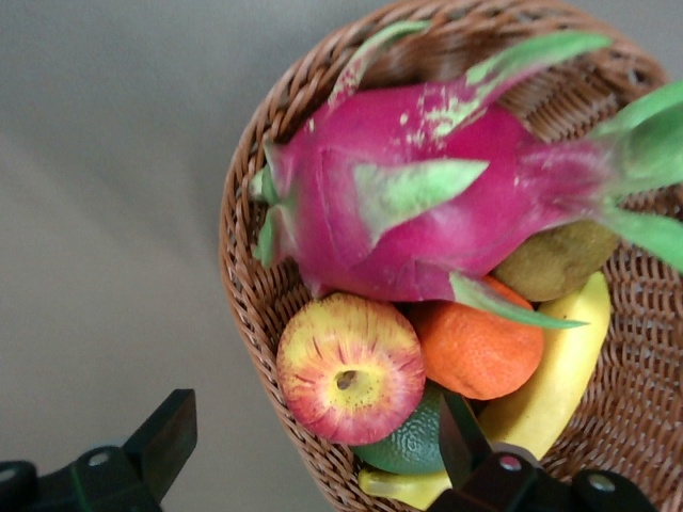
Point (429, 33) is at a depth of 0.17 meters.
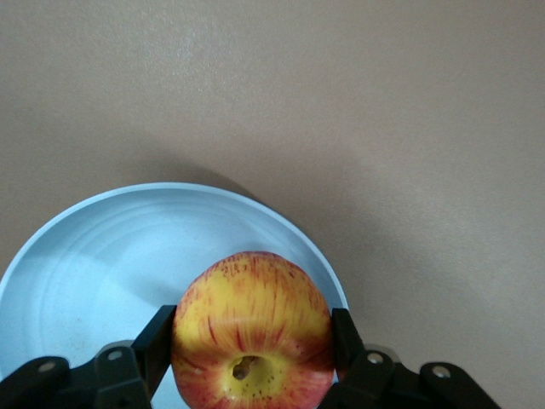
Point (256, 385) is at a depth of 0.14 meters.
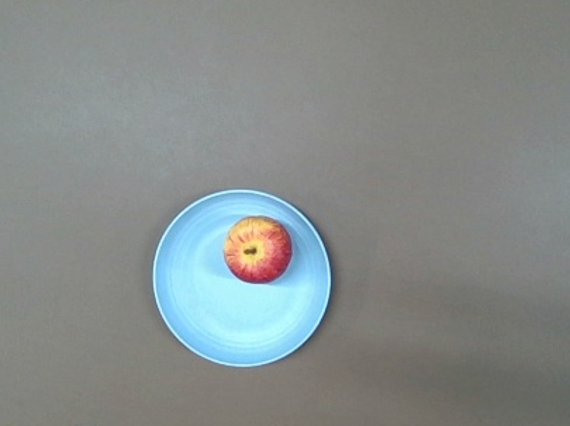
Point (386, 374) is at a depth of 0.62 meters.
